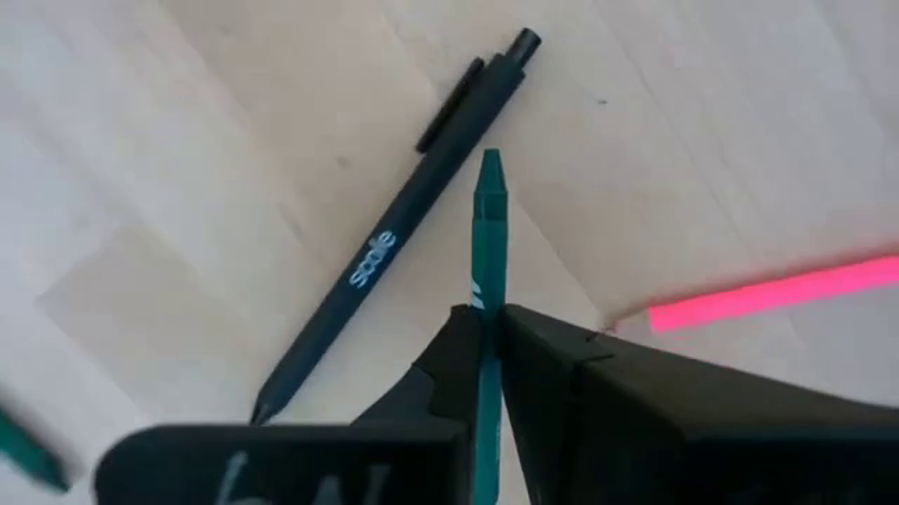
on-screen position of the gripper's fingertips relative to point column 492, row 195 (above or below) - Below
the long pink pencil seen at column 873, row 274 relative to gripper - Right: 11.9 cm, then up: 0.1 cm, then forward: 3.1 cm
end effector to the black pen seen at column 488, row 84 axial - 3.6 cm
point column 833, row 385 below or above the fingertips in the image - Below
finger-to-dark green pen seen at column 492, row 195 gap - 3.2 cm
